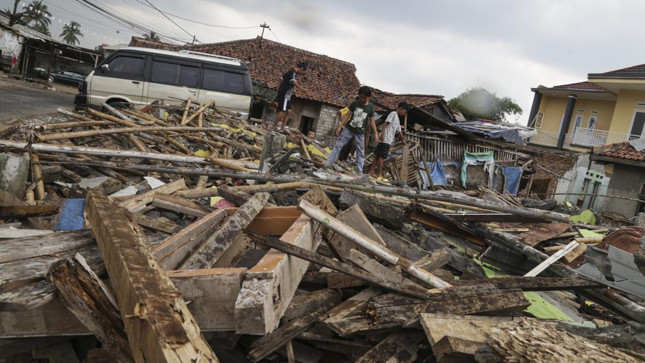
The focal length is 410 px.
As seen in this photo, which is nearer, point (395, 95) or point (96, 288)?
point (96, 288)

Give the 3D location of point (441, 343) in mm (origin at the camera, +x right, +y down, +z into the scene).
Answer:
(614, 841, 2098)

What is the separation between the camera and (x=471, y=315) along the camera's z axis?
2.60m

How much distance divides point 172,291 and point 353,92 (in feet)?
93.1

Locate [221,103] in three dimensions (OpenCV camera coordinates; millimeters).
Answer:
(-2888, -2231, 11656)

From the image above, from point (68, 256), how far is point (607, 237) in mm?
5224

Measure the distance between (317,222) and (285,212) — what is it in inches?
15.2

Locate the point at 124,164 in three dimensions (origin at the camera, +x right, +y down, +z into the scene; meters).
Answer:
(-2.75, -0.24, 5.62)

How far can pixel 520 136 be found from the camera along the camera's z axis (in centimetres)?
2223

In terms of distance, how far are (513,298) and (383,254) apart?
0.94m

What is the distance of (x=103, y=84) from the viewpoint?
10281 millimetres

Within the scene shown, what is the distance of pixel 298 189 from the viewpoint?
523 cm

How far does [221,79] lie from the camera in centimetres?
1159

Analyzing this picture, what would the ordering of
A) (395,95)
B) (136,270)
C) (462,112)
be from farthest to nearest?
(462,112) → (395,95) → (136,270)

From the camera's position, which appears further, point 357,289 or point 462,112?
point 462,112

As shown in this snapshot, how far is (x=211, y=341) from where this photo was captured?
229cm

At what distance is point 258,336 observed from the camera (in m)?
2.50

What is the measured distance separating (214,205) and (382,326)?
115 inches

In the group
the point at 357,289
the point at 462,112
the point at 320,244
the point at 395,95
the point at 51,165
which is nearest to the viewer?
the point at 357,289

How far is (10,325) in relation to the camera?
1.87 metres

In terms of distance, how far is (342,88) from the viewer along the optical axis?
28.8m

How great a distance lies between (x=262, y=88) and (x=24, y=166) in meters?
22.1

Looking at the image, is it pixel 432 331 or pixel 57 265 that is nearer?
pixel 57 265
